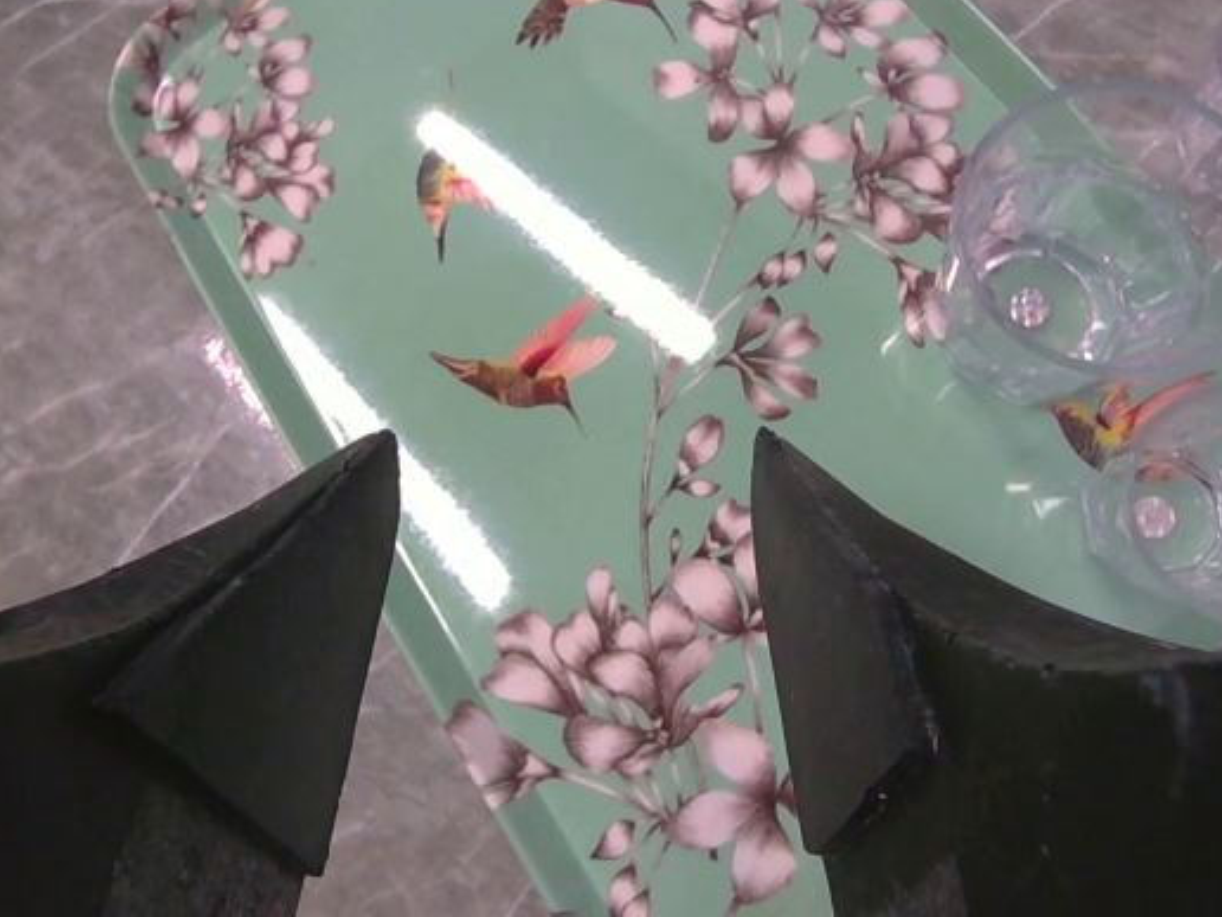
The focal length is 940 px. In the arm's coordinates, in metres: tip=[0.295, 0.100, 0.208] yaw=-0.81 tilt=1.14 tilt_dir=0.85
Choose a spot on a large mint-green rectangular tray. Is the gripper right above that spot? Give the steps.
Large mint-green rectangular tray: pixel (372, 41)
Spot straight below the gripper: (697, 532)
Error right in the image ≈ -0.138 m
Error up in the image ≈ 0.212 m
Image right, in the arm's axes = (cos(yaw), sin(yaw)) = (cos(-0.81), sin(-0.81)) = (0.689, -0.724)
Image up, in the arm's axes = (-sin(yaw), cos(yaw)) = (0.724, 0.689)
Move = error right × image right + error up × image up = -0.138 × (0.689, -0.724) + 0.212 × (0.724, 0.689) = (0.058, 0.246) m
Goal = tip + move = (0.295, 0.100) + (0.058, 0.246) = (0.353, 0.346) m
Length of the move = √(0.058² + 0.246²) = 0.253 m
Lined up (within 0.02 m)? 0.253 ≥ 0.02, so no
